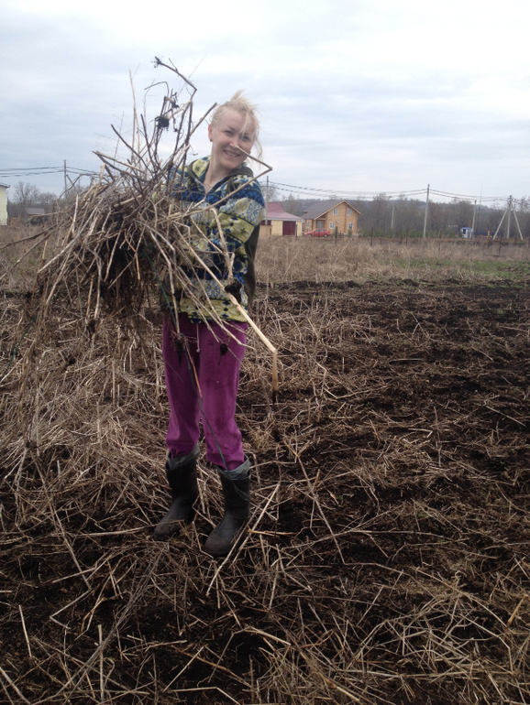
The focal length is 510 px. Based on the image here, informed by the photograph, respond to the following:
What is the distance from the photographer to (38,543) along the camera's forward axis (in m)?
2.14

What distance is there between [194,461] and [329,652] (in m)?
0.91

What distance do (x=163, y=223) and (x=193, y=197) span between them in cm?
32

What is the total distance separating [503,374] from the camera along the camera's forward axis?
4340mm

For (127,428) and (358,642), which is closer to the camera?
(358,642)

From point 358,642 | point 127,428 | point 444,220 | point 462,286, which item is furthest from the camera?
point 444,220

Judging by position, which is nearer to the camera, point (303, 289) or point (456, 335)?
point (456, 335)

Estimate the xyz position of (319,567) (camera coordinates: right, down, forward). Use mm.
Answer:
(222, 874, 2057)

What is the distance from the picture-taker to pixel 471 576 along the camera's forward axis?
2.02 m

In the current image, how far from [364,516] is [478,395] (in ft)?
6.30

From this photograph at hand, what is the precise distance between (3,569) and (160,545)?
607mm

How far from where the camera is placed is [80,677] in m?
1.54

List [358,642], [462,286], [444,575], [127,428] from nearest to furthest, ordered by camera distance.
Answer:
[358,642]
[444,575]
[127,428]
[462,286]

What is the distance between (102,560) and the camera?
2.04m

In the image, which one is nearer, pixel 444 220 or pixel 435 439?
pixel 435 439

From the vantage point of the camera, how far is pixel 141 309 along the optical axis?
1.85m

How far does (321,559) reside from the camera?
2.11 m

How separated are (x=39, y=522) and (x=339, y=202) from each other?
57394 mm

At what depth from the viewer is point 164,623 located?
176 centimetres

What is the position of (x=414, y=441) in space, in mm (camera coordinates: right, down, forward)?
(916, 549, 3109)

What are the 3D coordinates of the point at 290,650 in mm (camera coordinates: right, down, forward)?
(82, 974, 1651)

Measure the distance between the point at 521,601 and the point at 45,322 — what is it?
1.95 meters

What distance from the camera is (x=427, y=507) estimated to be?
2.45m
